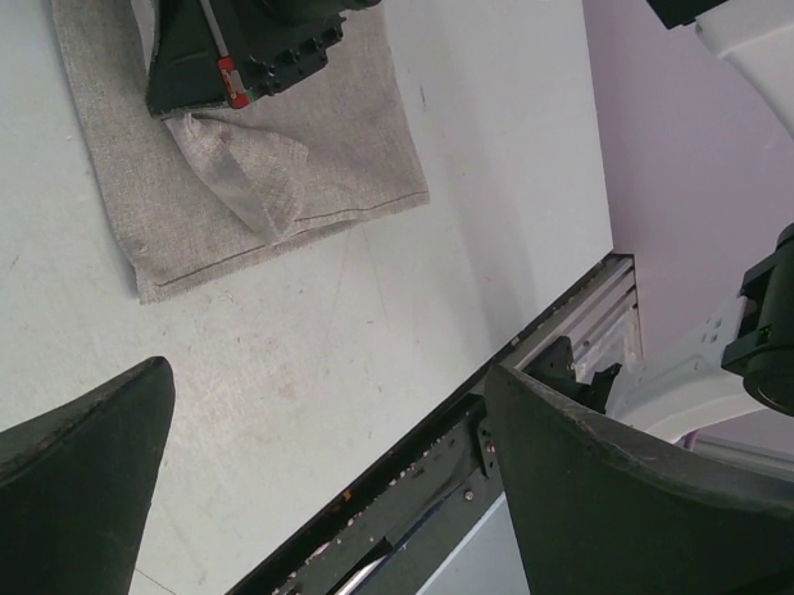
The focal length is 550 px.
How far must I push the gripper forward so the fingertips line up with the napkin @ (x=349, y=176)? Along where the gripper points, the separation between its tips and the napkin @ (x=349, y=176) is 0.266 metres.
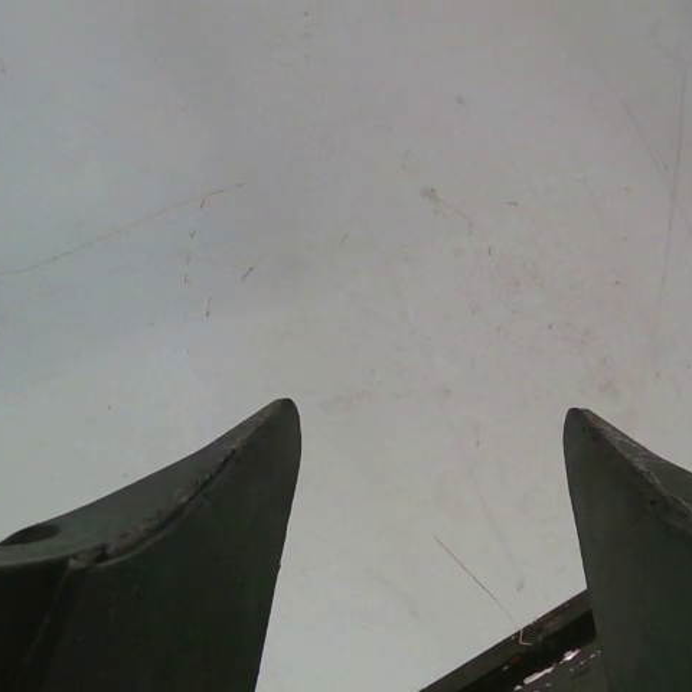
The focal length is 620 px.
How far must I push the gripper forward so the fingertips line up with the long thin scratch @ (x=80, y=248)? Along where the gripper points, the separation between its tips and the long thin scratch @ (x=80, y=248) is 0.176 metres.
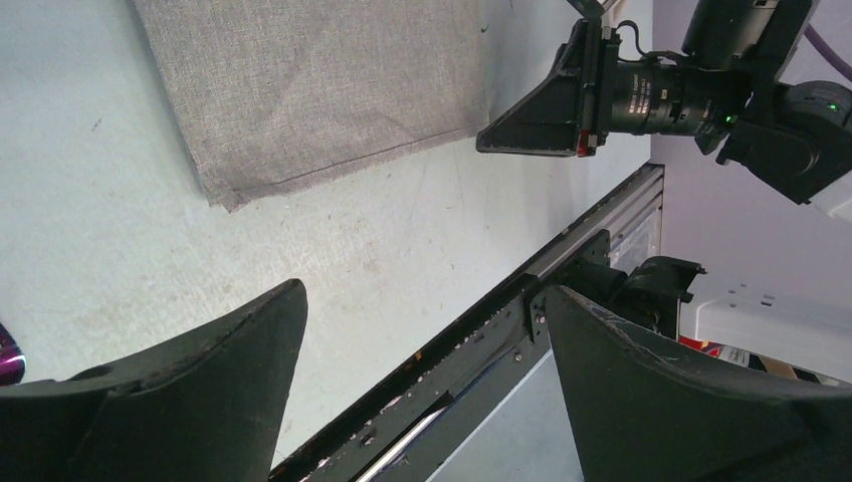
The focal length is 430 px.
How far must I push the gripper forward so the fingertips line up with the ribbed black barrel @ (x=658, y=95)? Along where the gripper points, the separation between its tips and the ribbed black barrel @ (x=658, y=95) is 0.214 metres.
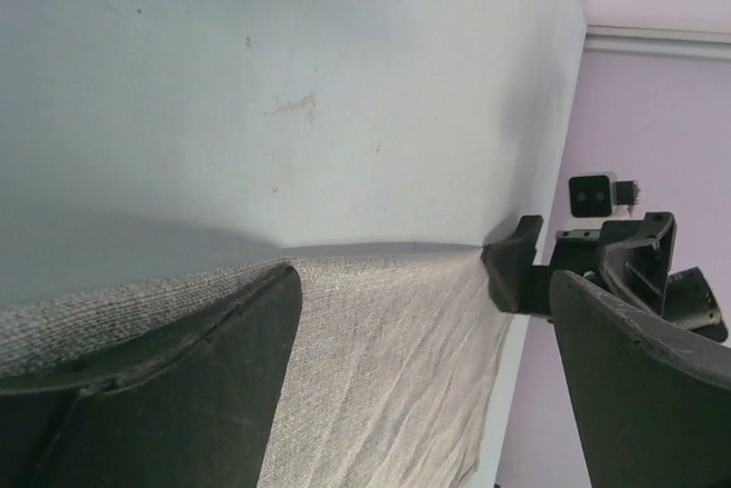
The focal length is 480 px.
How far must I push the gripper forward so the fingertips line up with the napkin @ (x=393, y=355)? Along where the gripper points, the separation between its tips and the napkin @ (x=393, y=355) is 0.021 metres.
